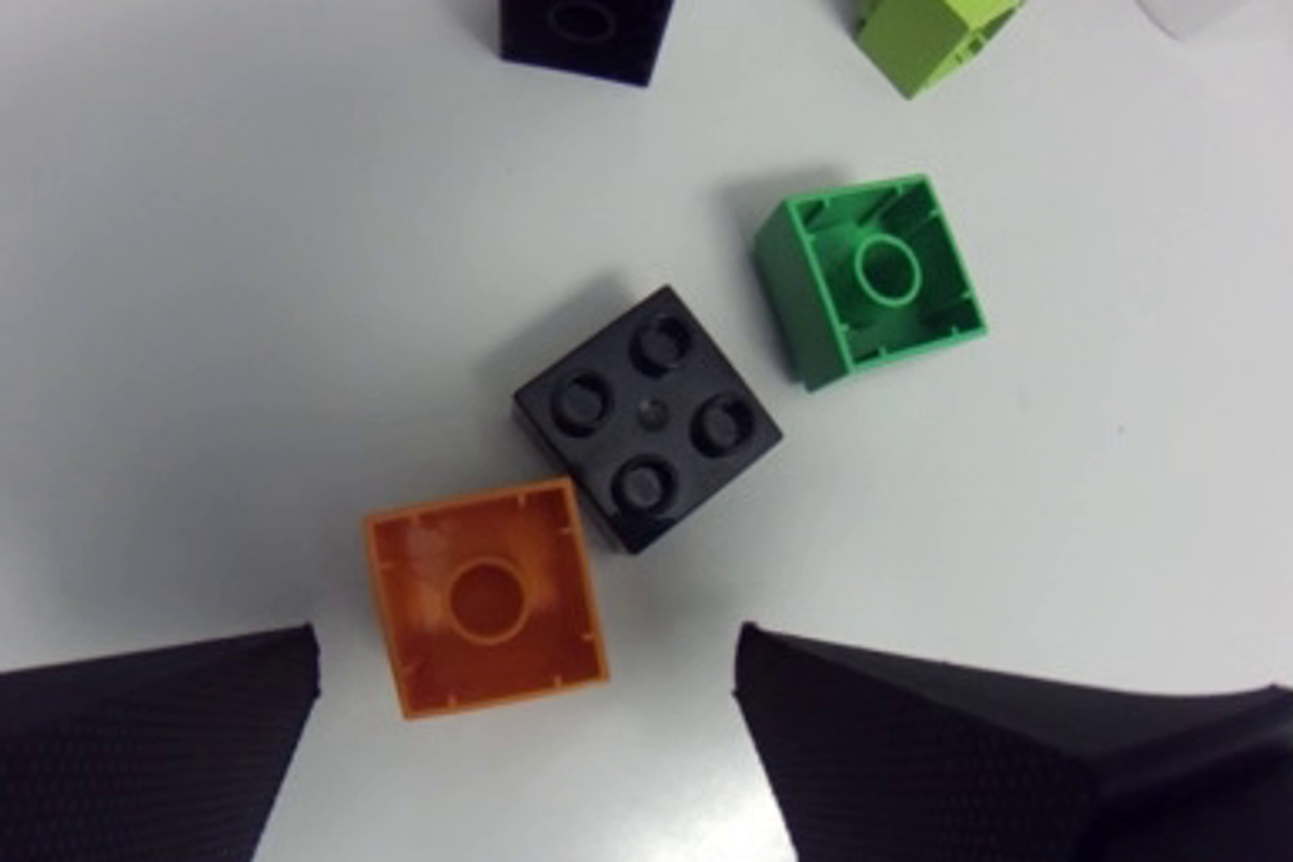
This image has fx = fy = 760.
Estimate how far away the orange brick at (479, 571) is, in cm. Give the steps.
True size ≈ 3.2 cm
Edge pixels: (466, 499), (504, 699)
Apparent size = √((504 − 466)² + (699 − 499)²) = 204 px
Depth = focal length × true size / apparent size = 760 × 3.2 / 204 = 11.9 cm
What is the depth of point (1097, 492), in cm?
13.8
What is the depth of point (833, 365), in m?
0.12
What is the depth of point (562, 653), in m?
0.12
